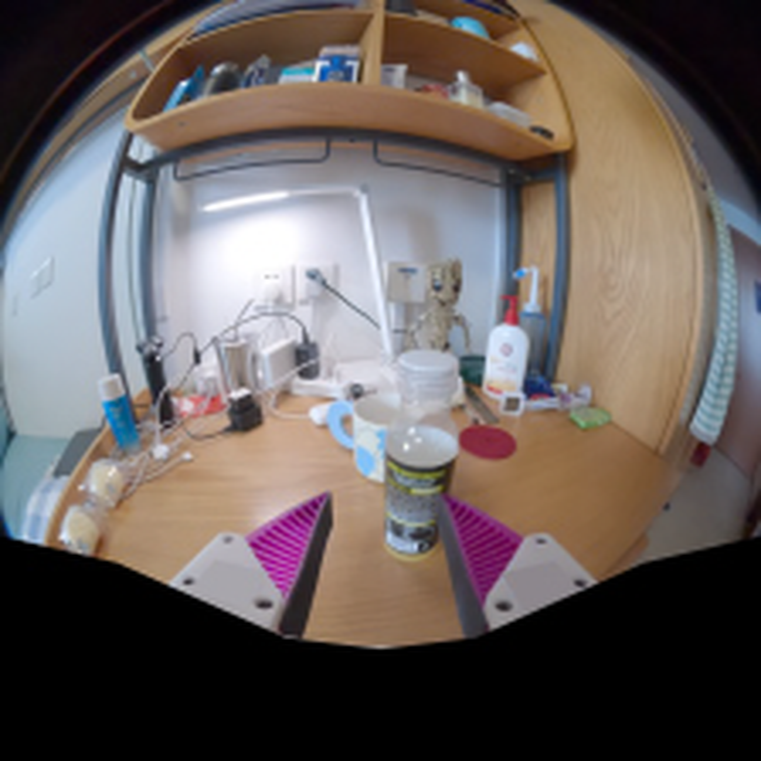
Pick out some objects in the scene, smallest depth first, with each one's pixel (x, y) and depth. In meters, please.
- clear plastic jar: [422, 436]; 0.187 m
- white and blue mug: [368, 443]; 0.319 m
- black bottle: [151, 351]; 0.371 m
- red round coaster: [480, 439]; 0.419 m
- black power adapter: [246, 412]; 0.426 m
- green packet: [582, 416]; 0.445 m
- white computer mouse: [321, 412]; 0.462 m
- white pump bottle: [507, 344]; 0.496 m
- wooden Groot figurine: [443, 287]; 0.511 m
- black power adapter: [307, 355]; 0.536 m

